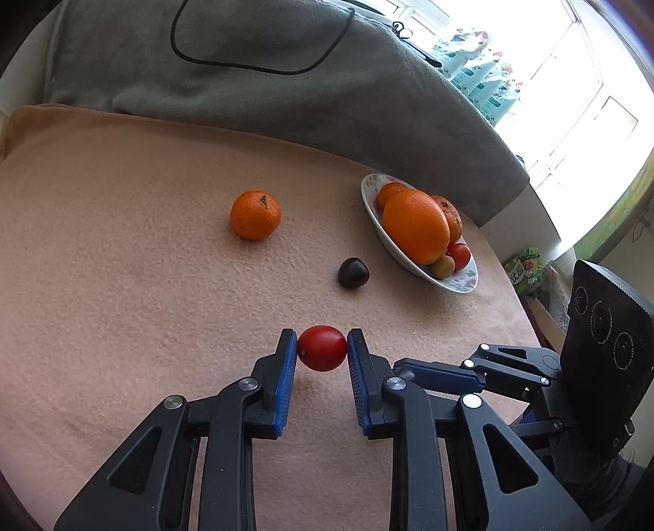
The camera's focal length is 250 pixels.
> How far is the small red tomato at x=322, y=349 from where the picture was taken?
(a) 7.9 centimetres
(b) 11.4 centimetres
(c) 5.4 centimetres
b
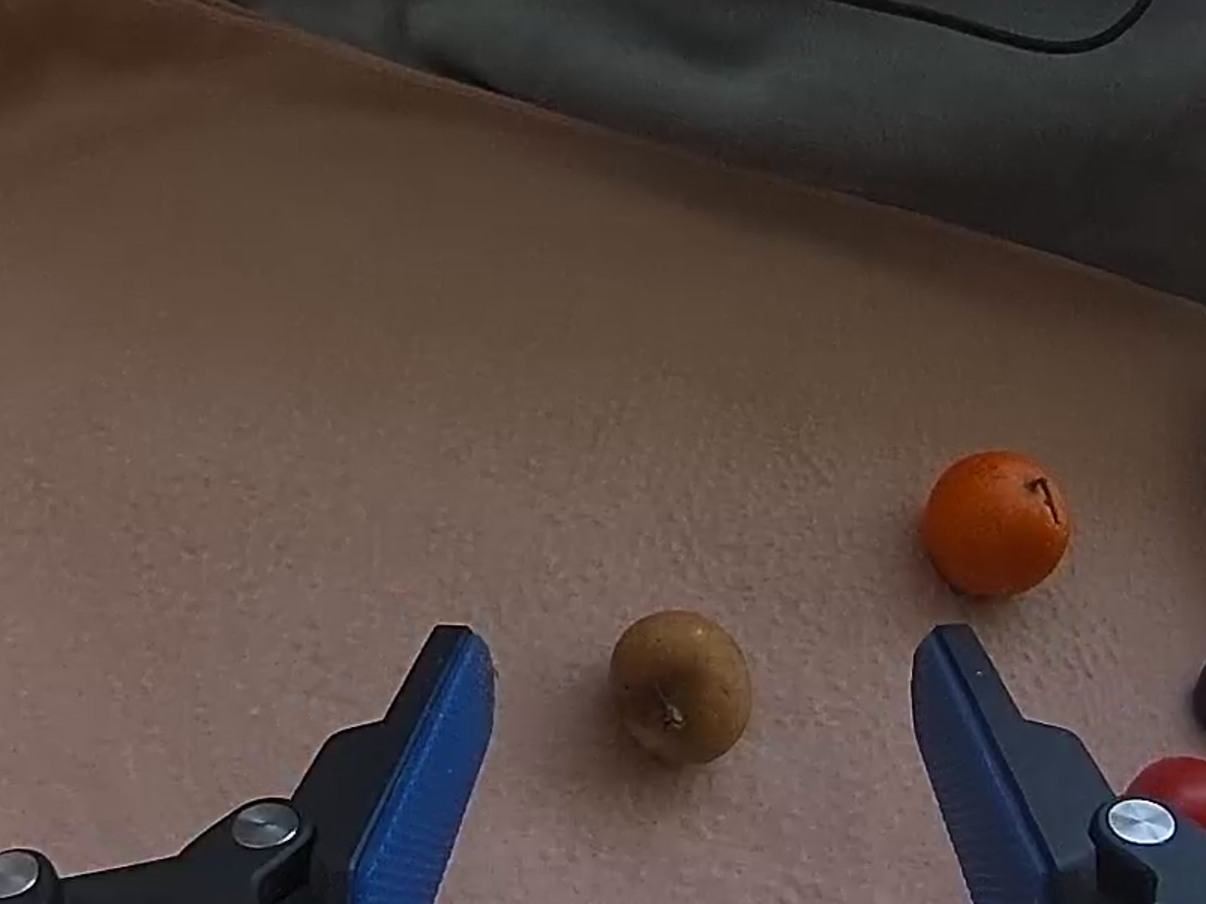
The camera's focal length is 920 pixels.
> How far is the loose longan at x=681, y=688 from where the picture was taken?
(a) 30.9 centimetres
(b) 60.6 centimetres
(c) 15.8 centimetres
c
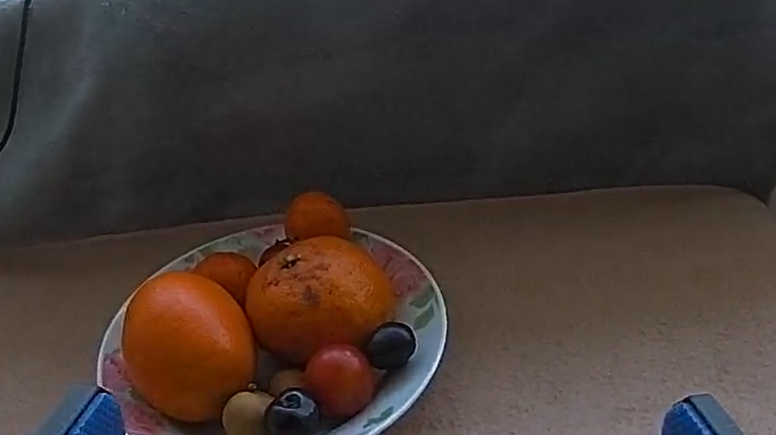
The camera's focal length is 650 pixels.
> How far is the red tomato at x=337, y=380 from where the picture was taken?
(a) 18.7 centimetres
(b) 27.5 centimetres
b
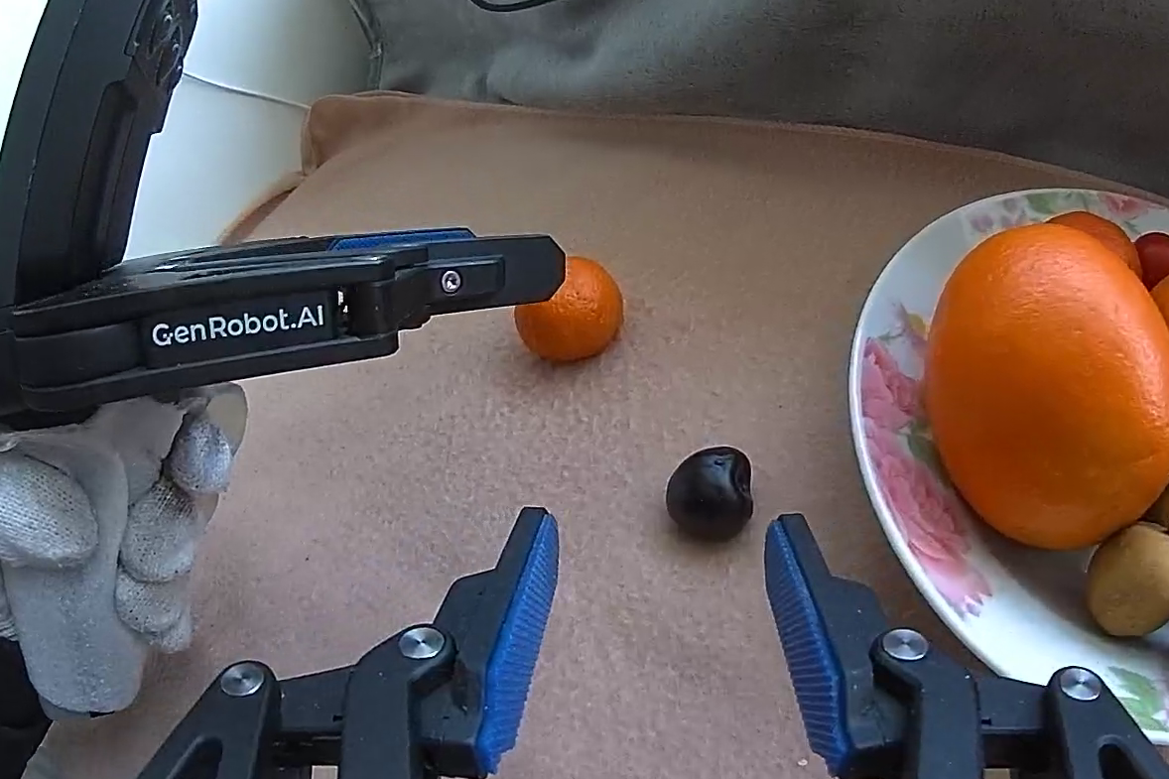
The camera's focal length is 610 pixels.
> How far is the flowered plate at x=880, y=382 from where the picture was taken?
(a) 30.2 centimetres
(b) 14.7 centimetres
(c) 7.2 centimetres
b
